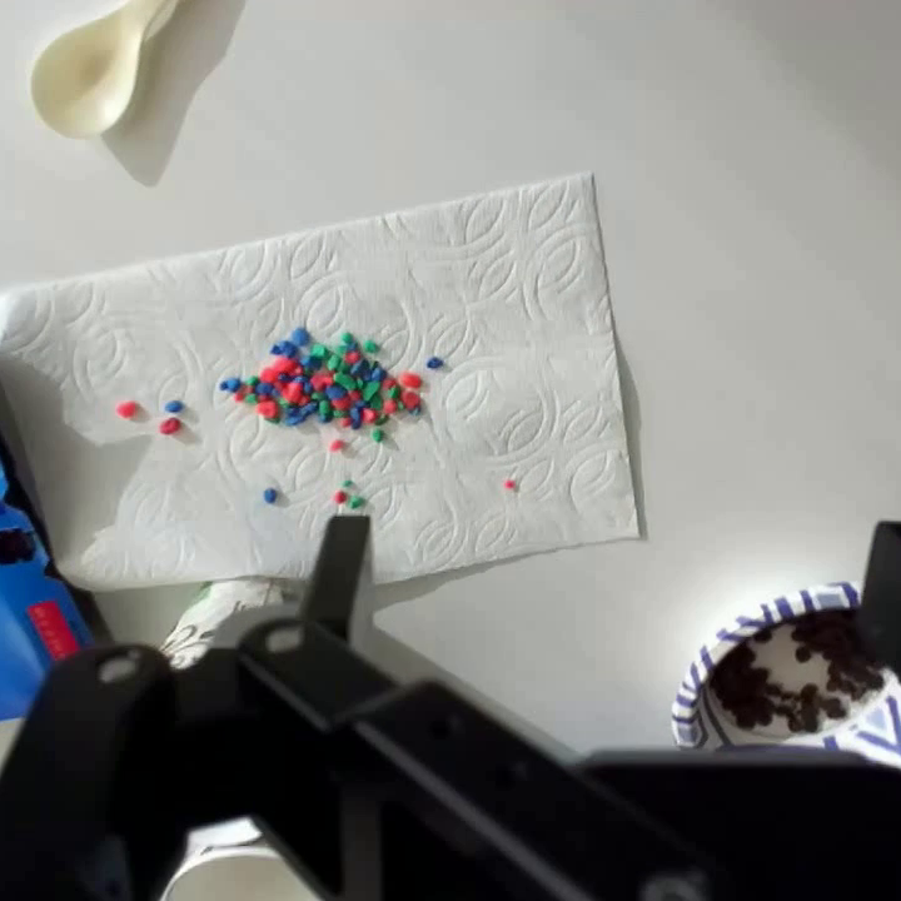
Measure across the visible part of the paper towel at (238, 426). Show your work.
Actual size ≈ 28.6 cm
Edges: (31, 465), (619, 355)
Size in pixels = √((619 - 31)² + (465 - 355)²) = 598 px
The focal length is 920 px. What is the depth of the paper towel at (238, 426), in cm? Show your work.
Depth = focal length · actual size / size in pixels = 920 · 28.6 / 598 = 44.0 cm
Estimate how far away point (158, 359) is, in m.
0.43
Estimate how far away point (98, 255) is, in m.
0.41
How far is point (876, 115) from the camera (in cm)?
37.3
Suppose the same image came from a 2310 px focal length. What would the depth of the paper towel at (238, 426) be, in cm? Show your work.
Depth = focal length · actual size / size in pixels = 2310 · 28.6 / 598 = 110.5 cm
